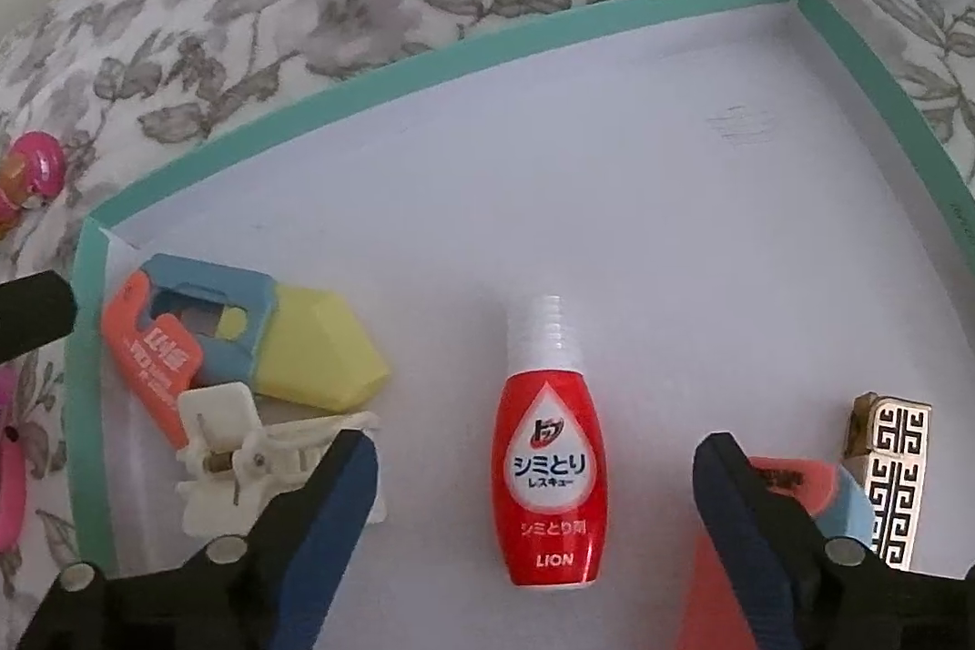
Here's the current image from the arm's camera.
Input: is the red bottle too wide for a gripper opening of 0.012 m? Reply YES or NO.
Output: YES
Input: answer left or right: which way must the shallow teal-rimmed box at (x=258, y=134) move to be horizontally centred in the image?
Output: right
Input: For the red bottle to end up at the shallow teal-rimmed box at (x=258, y=134), does it shift right or left?
Output: left
Input: left or right: which way does the patterned lighter go to reach the shallow teal-rimmed box at (x=258, y=134)?
Output: left
Input: To be at the patterned lighter, must the shallow teal-rimmed box at (x=258, y=134) go farther from the camera or closer to it?
Output: closer
